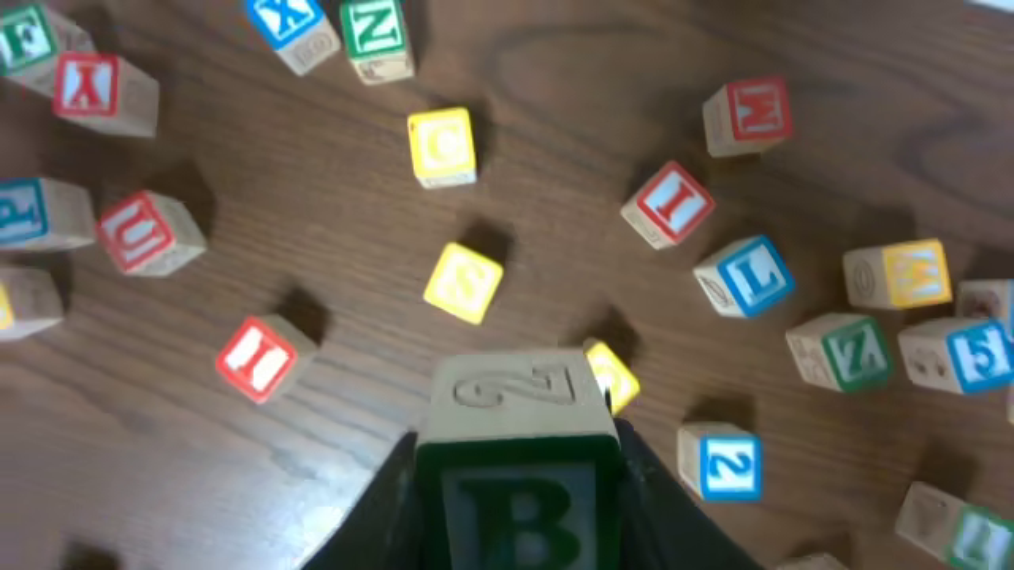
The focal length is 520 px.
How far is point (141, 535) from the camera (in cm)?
27.0
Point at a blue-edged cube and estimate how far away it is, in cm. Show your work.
Position in the image: (745, 277)
Opposite edges: (709, 300), (780, 257)
Apparent span = sqrt((780 - 709)^2 + (300 - 257)^2) = 83 px
Real span ≈ 3.9 cm
Depth = focal length * real span / apparent span = 520 * 3.9 / 83 = 24.4 cm
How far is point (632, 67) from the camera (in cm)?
28.0
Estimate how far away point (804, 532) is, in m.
0.28
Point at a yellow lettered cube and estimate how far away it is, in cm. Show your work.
Position in the image: (618, 380)
Opposite edges: (598, 340), (628, 403)
Apparent span = sqrt((628 - 598)^2 + (403 - 340)^2) = 70 px
Real span ≈ 3.3 cm
Depth = focal length * real span / apparent span = 520 * 3.3 / 70 = 24.5 cm
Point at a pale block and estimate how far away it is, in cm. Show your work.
Position in the image: (48, 219)
Opposite edges: (47, 179), (47, 249)
Apparent span = 249 - 179 = 70 px
Real span ≈ 3.5 cm
Depth = focal length * real span / apparent span = 520 * 3.5 / 70 = 26.0 cm
